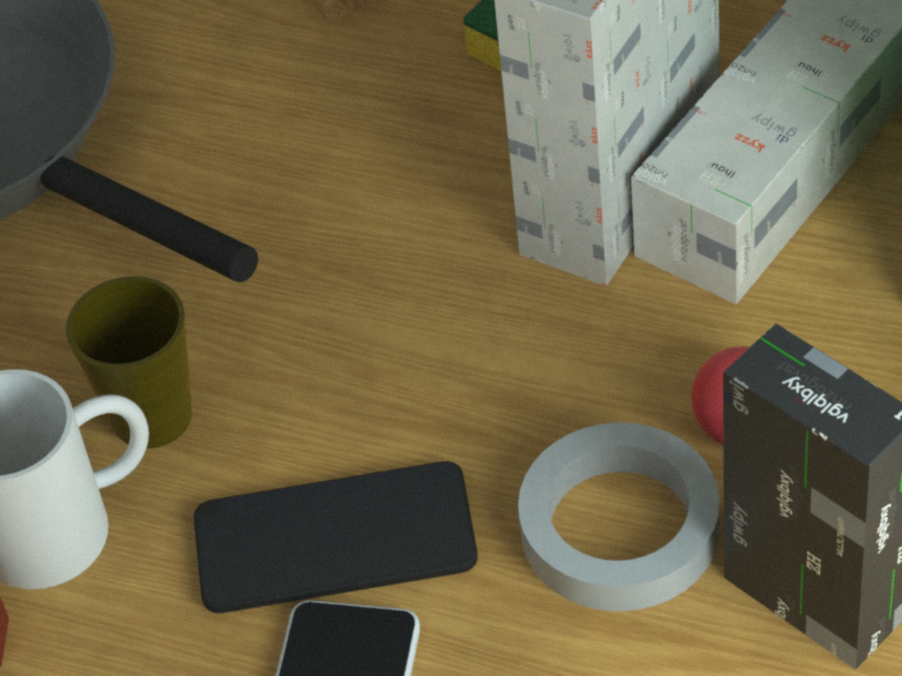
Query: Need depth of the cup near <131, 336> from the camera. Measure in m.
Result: 1.46
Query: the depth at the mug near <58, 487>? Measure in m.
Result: 1.35
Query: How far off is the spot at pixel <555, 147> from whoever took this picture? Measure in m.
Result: 1.44
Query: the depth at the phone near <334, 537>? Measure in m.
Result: 1.40
